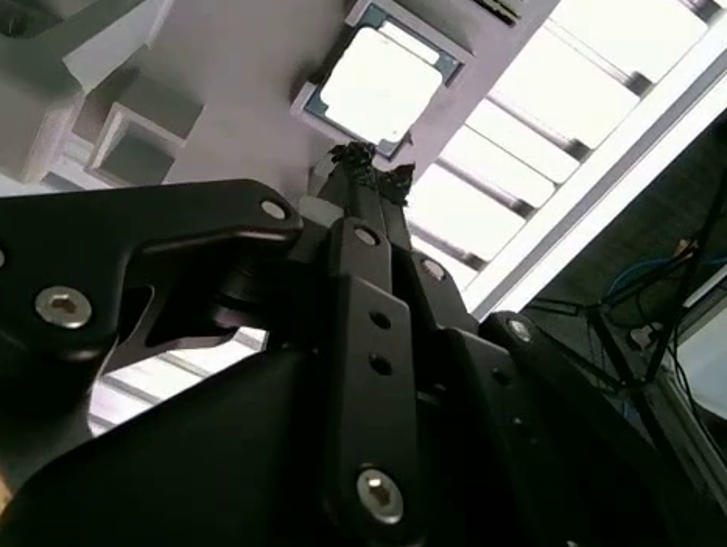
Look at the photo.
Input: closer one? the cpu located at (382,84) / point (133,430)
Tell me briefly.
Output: Point (133,430) is in front.
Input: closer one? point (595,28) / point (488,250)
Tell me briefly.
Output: Point (595,28) is in front.
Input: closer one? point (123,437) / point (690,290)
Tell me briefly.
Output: Point (123,437) is in front.
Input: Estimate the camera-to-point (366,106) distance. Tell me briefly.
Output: It's about 27.2 centimeters away.
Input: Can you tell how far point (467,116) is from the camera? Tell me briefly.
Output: 29.2 centimeters, roughly.
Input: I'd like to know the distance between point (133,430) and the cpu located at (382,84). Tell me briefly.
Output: It comes to 22.5 centimeters.
